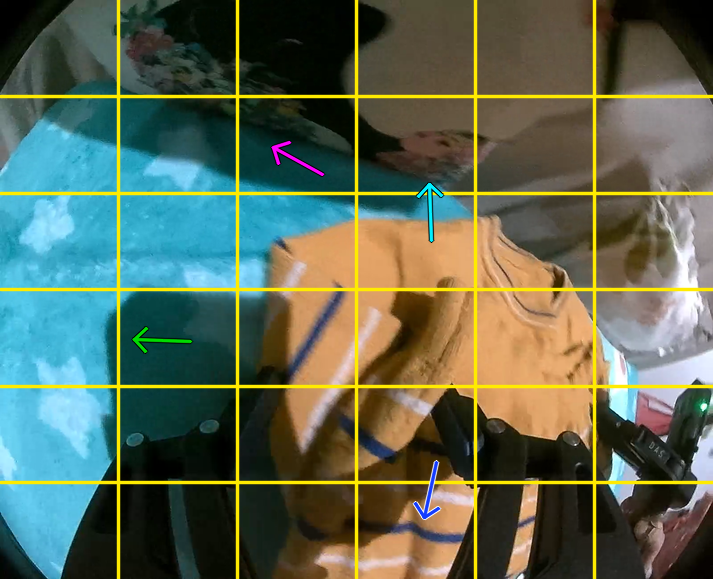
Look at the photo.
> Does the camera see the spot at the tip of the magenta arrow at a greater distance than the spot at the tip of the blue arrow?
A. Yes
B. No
A
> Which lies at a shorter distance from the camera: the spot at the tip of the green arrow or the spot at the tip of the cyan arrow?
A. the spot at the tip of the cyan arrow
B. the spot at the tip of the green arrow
B
